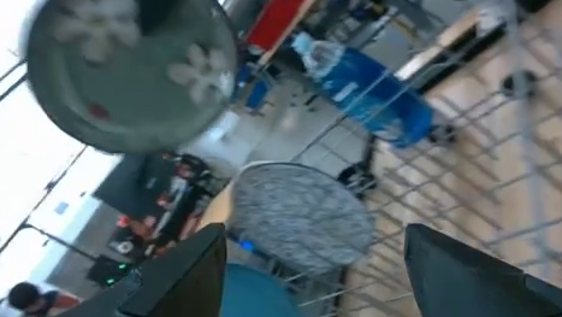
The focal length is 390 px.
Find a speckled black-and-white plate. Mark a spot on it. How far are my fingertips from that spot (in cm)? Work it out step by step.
Where the fingertips would meet: pixel (317, 239), depth ≈ 11.0 cm
Speckled black-and-white plate: pixel (301, 216), depth ≈ 56.6 cm
Ahead = object depth − fingertip depth = 56.6 − 11.0 = 45.6 cm
Right of the fingertips ≈ 1.9 cm
Down from the fingertips ≈ 4.6 cm
Total distance = √(ahead² + right² + down²) = √(45.6² + 1.9² + 4.6²) = 45.9 cm
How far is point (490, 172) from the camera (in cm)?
49.4
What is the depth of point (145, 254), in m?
3.150
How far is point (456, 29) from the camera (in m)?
0.785
